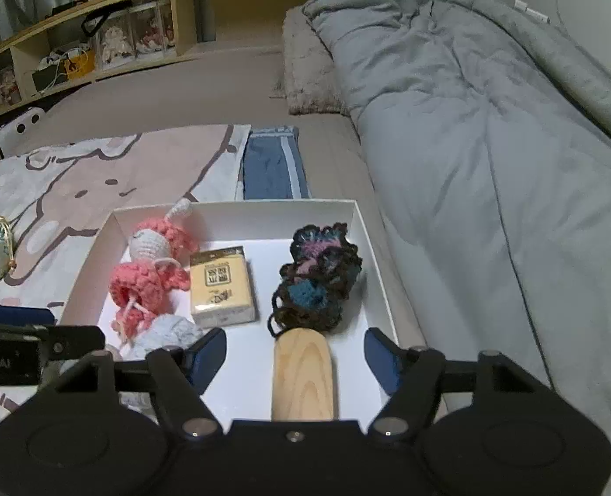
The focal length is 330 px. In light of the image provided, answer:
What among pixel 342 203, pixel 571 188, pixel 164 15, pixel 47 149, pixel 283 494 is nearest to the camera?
pixel 283 494

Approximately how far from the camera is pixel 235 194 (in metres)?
0.393

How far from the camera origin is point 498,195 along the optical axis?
0.884ft

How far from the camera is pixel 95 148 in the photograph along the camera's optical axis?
499mm

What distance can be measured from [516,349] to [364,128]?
384 millimetres

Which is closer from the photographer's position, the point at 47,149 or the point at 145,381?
the point at 145,381

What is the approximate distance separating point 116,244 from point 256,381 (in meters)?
0.217

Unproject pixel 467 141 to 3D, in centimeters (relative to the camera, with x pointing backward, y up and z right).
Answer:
(-33.2, 12.5, 19.0)

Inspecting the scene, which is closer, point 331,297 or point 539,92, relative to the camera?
point 331,297

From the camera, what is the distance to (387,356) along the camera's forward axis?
10.3 centimetres

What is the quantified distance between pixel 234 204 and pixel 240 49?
838 millimetres

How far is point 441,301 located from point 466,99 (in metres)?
0.306

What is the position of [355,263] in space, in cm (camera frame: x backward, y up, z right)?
(-26.6, -1.3, 4.1)

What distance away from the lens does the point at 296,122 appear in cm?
60.9

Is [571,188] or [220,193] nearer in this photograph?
[571,188]

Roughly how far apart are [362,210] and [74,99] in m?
0.962

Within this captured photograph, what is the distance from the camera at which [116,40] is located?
2.781 ft

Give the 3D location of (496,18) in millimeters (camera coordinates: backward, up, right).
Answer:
(-448, 465, 389)

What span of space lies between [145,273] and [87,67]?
1158 millimetres

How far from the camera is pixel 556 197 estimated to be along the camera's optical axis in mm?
219

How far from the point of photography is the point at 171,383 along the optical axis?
0.068 m

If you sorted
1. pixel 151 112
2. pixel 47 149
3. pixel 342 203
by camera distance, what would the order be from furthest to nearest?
pixel 151 112 → pixel 47 149 → pixel 342 203

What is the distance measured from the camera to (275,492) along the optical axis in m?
0.040
